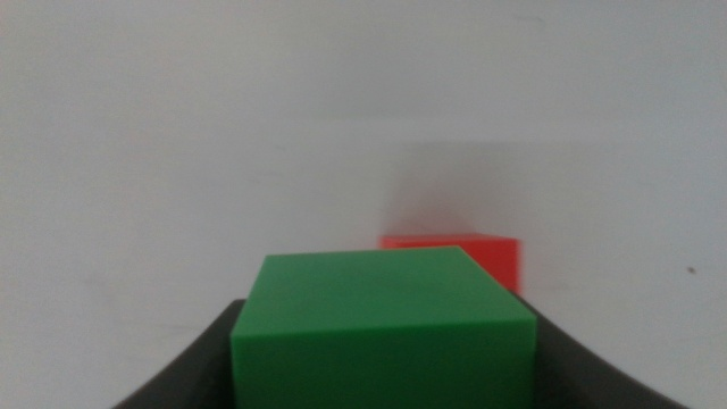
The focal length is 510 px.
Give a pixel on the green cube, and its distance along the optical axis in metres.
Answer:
(386, 330), 0.092 metres

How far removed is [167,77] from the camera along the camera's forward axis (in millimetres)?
240

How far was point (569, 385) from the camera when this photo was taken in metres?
0.078

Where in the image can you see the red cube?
(477, 252)

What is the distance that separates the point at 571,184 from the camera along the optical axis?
0.265 m

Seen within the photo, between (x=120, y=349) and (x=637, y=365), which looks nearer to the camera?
(x=120, y=349)

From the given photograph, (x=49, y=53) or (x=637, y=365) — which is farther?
(x=637, y=365)

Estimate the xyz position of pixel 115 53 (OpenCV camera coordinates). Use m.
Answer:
(-0.114, -0.069, 0.238)

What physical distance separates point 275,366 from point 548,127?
217mm

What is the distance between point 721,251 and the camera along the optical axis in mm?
269

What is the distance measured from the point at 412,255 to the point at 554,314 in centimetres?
14.3

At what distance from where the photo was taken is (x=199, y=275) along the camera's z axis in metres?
0.238

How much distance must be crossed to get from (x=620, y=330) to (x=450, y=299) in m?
0.195

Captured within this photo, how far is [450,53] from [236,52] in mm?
106

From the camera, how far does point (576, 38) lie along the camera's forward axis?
269mm

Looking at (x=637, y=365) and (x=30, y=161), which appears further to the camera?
(x=637, y=365)

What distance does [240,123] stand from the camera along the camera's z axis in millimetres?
244

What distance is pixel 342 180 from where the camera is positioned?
249 millimetres

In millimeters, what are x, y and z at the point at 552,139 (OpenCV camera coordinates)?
(97, -34, 265)
